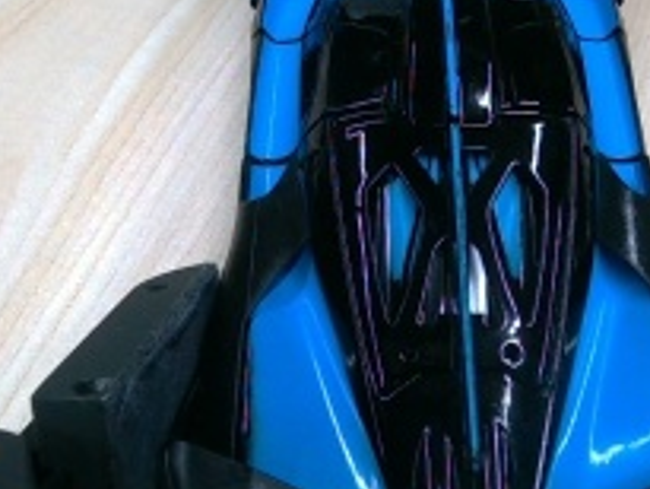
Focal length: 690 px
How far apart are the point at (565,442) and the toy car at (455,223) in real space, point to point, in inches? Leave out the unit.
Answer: 1
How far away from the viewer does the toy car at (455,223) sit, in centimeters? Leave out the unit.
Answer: 8
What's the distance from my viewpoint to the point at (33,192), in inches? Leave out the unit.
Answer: 5
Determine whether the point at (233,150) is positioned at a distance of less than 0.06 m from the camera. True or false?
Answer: false
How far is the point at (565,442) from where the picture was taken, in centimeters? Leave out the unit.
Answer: 7
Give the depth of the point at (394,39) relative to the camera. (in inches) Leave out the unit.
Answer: 4
